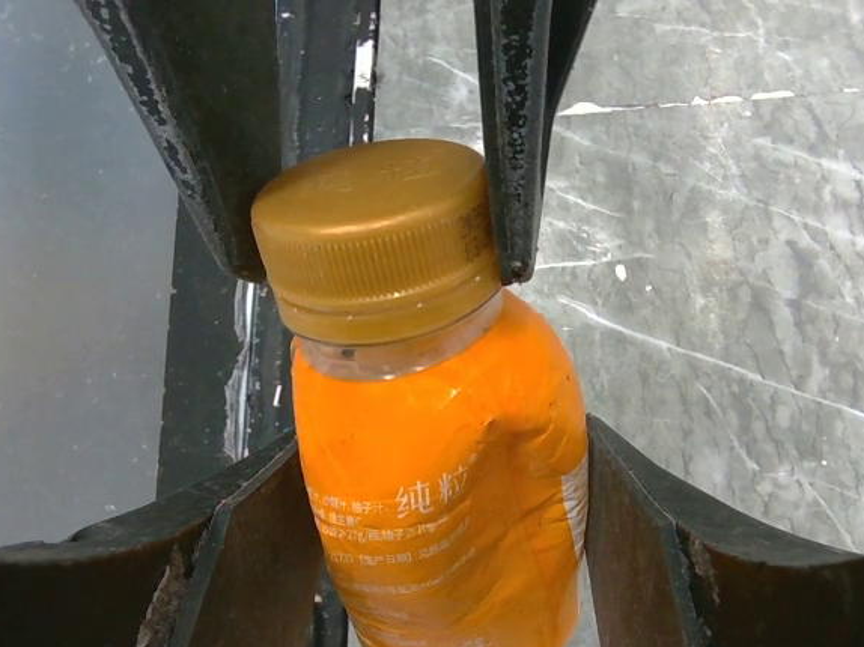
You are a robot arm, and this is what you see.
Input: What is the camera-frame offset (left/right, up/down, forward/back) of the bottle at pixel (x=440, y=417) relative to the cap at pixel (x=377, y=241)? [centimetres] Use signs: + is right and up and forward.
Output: [0.8, -2.5, 1.3]
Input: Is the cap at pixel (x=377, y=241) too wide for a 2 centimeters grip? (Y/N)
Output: Y
